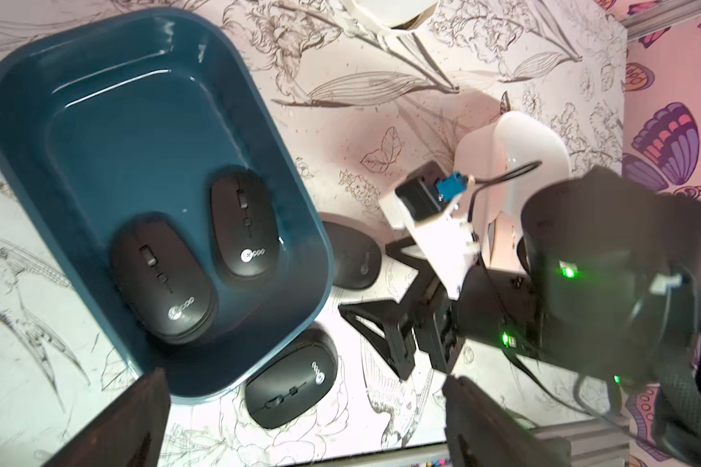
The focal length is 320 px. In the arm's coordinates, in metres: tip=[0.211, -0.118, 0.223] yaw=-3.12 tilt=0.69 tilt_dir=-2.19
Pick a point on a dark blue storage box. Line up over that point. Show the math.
Dark blue storage box: at (122, 109)
Spot straight below the gripper: (205, 293)
Error right in the image: about -0.063 m
Error up in the image: about 0.140 m
Image right, in the arm's axes = (cos(yaw), sin(yaw)) = (cos(-3.12), sin(-3.12)) = (-1.000, -0.022)
Image up, in the arm's axes = (-sin(yaw), cos(yaw)) = (0.022, -1.000)
Move = error right * image right + error up * image up = -0.063 * (-1.000, -0.022) + 0.140 * (0.022, -1.000) = (0.066, -0.139) m
Goal = tip + move = (0.211, -0.118) + (0.066, -0.139) = (0.277, -0.257) m
Length of the move = sqrt(0.066^2 + (-0.139)^2) = 0.154 m
Lined up to begin with (within 0.02 m)? 0.154 >= 0.02, so no
